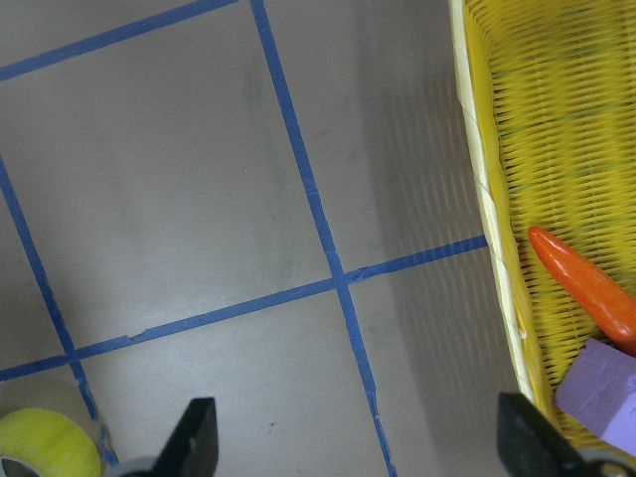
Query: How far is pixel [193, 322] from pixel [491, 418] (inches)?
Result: Measured point to point, pixel [193, 322] and pixel [491, 418] are 10.6 in apart.
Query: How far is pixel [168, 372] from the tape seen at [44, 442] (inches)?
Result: Measured point to point, pixel [168, 372] and the tape seen at [44, 442] are 4.4 in apart.
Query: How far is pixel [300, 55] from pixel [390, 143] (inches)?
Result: Measured point to point, pixel [300, 55] and pixel [390, 143] are 3.8 in apart.
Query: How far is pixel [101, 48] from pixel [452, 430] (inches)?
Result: Measured point to point, pixel [101, 48] and pixel [452, 430] are 16.8 in apart.
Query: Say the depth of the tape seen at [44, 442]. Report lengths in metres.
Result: The tape seen at [44, 442] appears at a camera distance of 0.378 m.
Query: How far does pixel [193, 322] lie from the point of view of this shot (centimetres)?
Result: In camera coordinates, pixel [193, 322] has a depth of 39.2 cm.
